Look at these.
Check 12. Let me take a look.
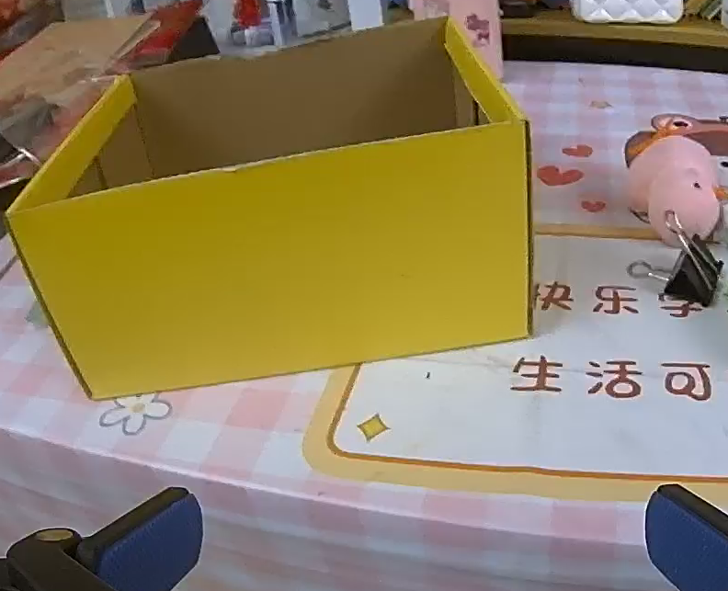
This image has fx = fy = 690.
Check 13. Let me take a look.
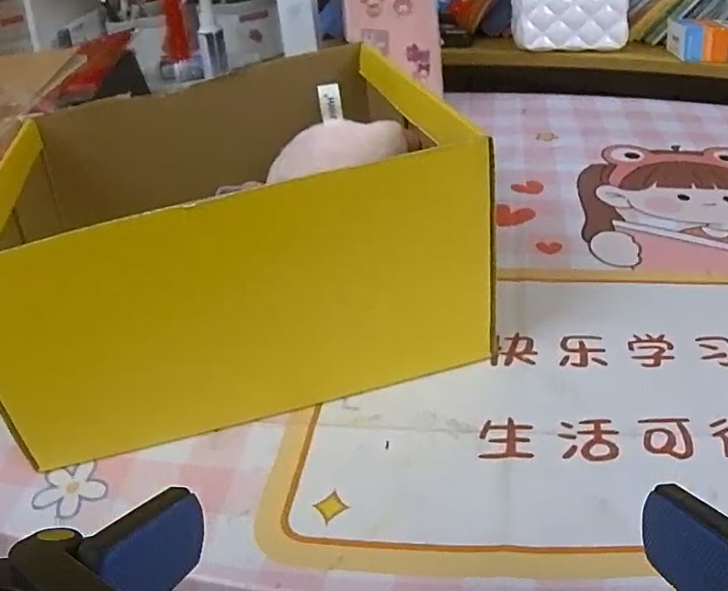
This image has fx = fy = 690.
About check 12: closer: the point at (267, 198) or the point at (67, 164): the point at (267, 198)
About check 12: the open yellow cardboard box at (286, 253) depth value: 0.309 metres
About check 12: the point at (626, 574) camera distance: 0.241 metres
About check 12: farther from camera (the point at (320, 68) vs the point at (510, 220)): the point at (320, 68)
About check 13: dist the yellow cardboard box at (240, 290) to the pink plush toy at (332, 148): 0.098 metres
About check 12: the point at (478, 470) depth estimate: 0.279 metres
